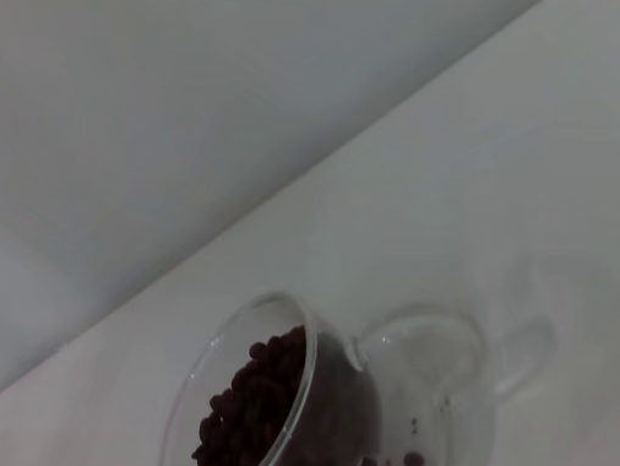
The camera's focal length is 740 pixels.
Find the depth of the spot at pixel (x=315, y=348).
Approximately 204 millimetres
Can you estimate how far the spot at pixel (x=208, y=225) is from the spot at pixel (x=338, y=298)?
Approximately 198 millimetres
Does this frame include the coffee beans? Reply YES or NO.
YES
